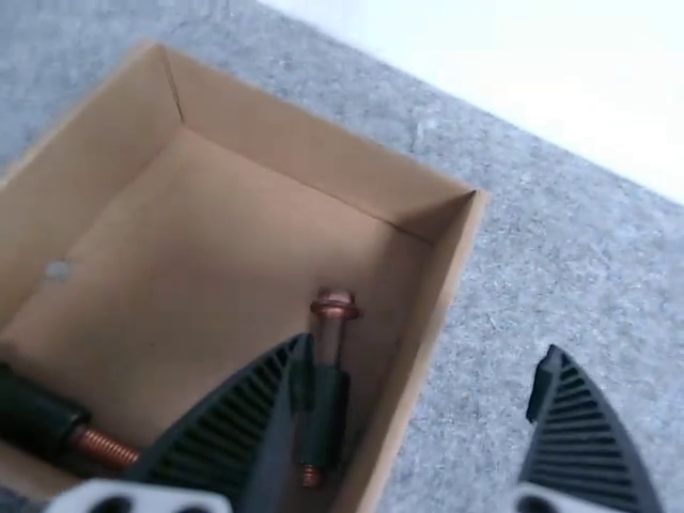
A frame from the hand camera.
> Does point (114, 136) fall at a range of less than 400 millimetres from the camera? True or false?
true
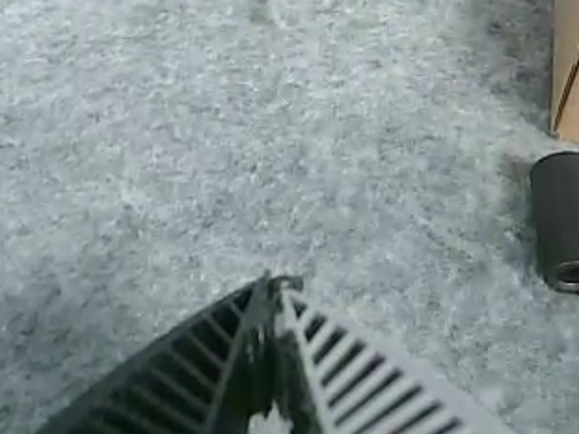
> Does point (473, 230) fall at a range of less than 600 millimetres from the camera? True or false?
true
